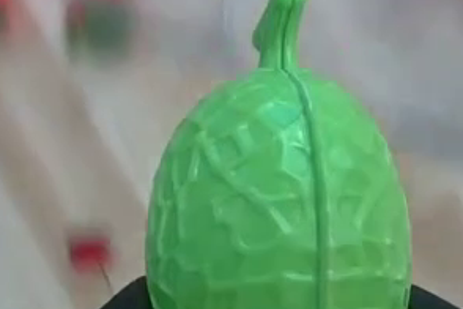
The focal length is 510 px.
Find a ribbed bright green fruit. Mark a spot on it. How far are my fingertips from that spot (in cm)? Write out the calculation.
Where the fingertips would meet: pixel (284, 297), depth ≈ 10.9 cm
Ribbed bright green fruit: pixel (279, 241), depth ≈ 7.6 cm
Forward = object depth − fingertip depth = 7.6 − 10.9 = -3.3 cm
Right of the fingertips ≈ -0.4 cm
Down from the fingertips ≈ -1.4 cm
Distance = √(forward² + right² + down²) = √((-3.3)² + (-0.4)² + (-1.4)²) = 3.6 cm
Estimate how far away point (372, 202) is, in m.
0.081
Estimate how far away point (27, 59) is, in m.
0.292
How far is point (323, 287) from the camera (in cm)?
7.6
